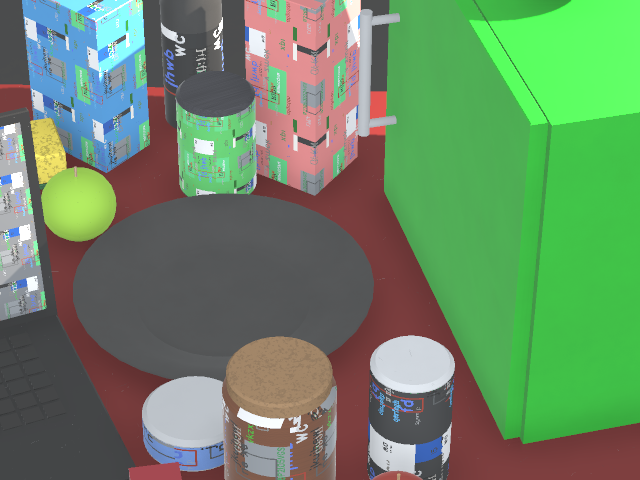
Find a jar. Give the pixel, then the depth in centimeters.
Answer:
(279, 412), 153.6 centimeters

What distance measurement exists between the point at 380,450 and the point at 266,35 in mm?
452

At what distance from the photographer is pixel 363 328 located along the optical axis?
1809mm

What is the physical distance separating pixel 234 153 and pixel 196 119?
5.2 cm

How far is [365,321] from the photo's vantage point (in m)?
1.817

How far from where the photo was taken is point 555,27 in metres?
1.603

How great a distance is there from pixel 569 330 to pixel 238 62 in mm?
1995

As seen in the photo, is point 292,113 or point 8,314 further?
point 292,113

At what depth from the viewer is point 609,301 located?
162.1cm

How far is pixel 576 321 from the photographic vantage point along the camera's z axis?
5.330 feet

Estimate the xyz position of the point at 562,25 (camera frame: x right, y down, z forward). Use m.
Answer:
(0.190, -0.168, 1.606)

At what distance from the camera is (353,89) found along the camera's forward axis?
195.3cm

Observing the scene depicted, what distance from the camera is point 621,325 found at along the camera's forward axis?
1.640 metres

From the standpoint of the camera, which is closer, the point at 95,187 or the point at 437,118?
the point at 437,118

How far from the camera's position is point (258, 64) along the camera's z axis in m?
1.910

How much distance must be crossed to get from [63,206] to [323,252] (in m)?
0.240

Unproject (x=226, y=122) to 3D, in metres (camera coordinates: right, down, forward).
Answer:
(-0.086, -0.108, 1.887)

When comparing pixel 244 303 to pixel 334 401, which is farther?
pixel 244 303
